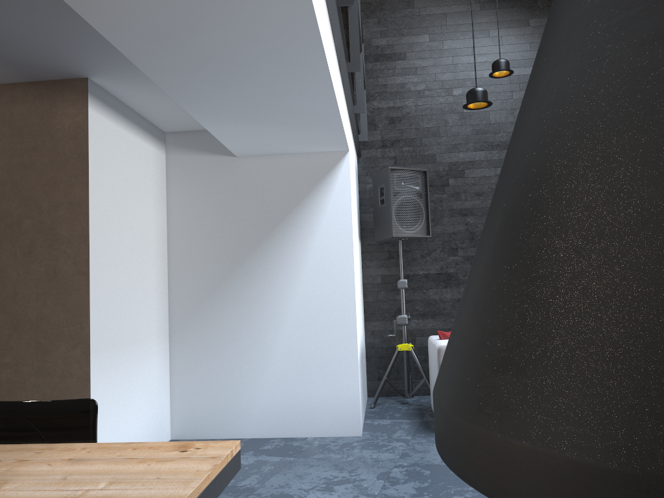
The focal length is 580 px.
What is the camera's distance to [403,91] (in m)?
6.24

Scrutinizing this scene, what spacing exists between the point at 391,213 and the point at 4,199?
3.22m

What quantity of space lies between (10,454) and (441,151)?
5.29m

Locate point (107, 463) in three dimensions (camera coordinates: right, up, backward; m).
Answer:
(-0.55, -0.53, -1.42)

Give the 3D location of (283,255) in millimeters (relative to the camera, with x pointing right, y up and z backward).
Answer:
(-386, -59, -4592)

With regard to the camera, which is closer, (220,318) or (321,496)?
(321,496)

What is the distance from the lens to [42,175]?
138 inches

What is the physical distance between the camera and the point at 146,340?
4.19m

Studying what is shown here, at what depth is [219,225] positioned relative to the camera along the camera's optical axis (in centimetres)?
466

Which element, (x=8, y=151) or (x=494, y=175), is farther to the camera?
(x=494, y=175)

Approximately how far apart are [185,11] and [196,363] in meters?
3.02

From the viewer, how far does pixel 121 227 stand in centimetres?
388

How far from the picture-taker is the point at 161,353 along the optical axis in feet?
14.6

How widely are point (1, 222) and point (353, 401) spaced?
2.74m

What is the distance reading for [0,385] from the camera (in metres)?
3.42

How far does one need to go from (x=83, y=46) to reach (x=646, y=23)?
3.02 meters

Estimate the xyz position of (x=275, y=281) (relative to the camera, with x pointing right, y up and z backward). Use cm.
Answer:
(-45, -27, -459)

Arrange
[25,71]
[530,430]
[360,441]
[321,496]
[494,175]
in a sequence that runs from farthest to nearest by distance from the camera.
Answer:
[494,175], [360,441], [25,71], [321,496], [530,430]

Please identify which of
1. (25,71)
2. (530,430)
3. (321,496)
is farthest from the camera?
(25,71)

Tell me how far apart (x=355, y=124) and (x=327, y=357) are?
202 cm

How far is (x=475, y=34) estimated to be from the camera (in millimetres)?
6216

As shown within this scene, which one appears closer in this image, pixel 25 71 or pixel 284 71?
pixel 284 71

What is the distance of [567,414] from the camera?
25.3 inches
